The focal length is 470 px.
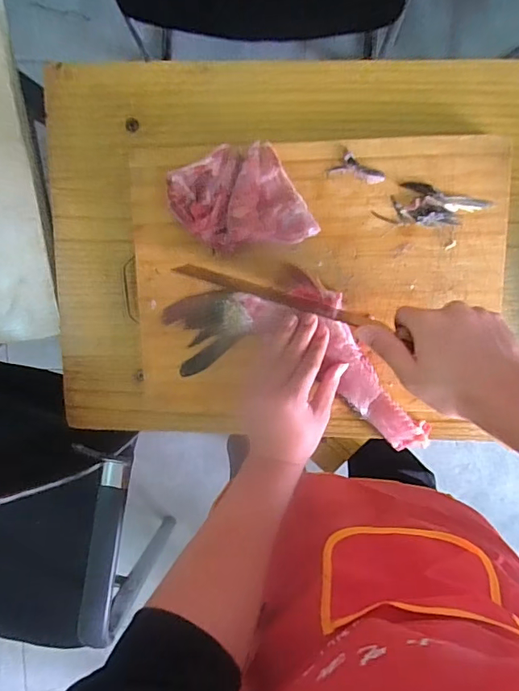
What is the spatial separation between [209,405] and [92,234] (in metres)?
0.230

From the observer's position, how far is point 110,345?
21.00 inches

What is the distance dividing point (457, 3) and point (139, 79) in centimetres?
99.3

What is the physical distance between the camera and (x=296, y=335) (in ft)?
1.585

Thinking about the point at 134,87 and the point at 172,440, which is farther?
the point at 172,440

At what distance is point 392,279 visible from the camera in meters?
0.484

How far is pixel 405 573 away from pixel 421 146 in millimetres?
422

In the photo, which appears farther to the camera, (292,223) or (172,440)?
(172,440)

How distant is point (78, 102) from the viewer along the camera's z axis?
49.0cm

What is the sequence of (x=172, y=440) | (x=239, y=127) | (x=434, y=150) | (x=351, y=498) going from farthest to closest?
(x=172, y=440) → (x=351, y=498) → (x=239, y=127) → (x=434, y=150)

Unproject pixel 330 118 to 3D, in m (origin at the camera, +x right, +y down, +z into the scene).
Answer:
(0.075, -0.240, 0.498)

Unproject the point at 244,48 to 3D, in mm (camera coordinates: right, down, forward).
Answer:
(-35, -696, 1105)

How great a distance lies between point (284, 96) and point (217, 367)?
0.296m

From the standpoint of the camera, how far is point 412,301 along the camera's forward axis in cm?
48.7

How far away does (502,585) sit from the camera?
475mm

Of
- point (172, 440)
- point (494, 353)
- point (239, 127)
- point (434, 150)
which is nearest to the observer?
point (494, 353)

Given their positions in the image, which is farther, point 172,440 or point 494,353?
point 172,440

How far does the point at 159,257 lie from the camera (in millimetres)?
495

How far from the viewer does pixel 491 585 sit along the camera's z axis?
1.551 feet

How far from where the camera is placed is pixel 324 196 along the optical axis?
1.549ft

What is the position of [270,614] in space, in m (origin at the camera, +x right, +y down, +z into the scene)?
(0.011, 0.277, 0.485)

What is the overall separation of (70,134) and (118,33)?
908 millimetres

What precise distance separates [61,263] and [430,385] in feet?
1.334
